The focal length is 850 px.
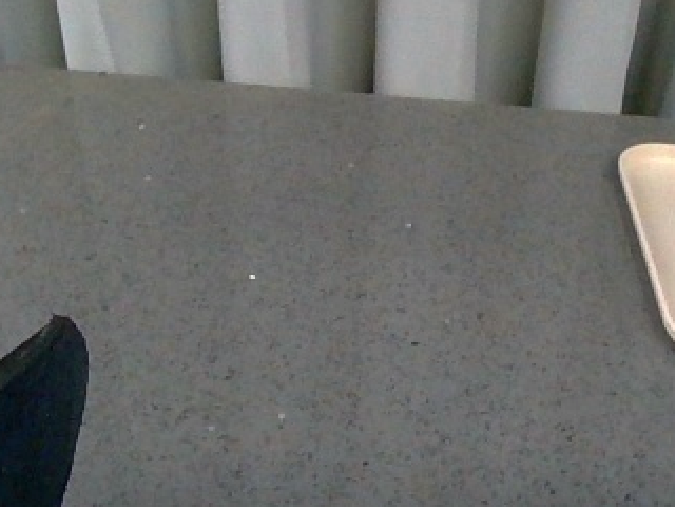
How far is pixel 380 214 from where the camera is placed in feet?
1.80

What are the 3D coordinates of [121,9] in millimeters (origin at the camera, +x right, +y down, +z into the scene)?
(-176, -198, 670)

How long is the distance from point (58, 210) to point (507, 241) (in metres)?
0.29

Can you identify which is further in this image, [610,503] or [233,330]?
[233,330]

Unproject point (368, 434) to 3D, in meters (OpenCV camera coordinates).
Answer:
(0.014, 0.083, 0.400)

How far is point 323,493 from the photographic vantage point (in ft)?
1.23

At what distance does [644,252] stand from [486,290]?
0.10 metres

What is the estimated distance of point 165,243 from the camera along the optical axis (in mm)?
520

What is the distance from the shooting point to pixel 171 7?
690 mm

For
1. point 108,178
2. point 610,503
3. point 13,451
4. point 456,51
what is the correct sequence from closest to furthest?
point 13,451 → point 610,503 → point 108,178 → point 456,51

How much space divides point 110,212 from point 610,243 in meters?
0.32

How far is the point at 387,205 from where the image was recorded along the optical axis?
560mm

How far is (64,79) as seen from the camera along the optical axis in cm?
72.3

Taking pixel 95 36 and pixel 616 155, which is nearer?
pixel 616 155

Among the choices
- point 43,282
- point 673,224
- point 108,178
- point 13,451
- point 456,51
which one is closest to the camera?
point 13,451

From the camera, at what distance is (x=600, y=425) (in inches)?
15.94

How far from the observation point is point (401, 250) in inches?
20.44

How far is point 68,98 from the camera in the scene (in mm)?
692

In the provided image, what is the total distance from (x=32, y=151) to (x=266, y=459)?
1.120 feet

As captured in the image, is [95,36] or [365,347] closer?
[365,347]

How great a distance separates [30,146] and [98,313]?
0.21m

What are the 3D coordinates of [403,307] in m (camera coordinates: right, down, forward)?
(0.037, 0.029, 0.474)

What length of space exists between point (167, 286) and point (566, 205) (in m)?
0.27
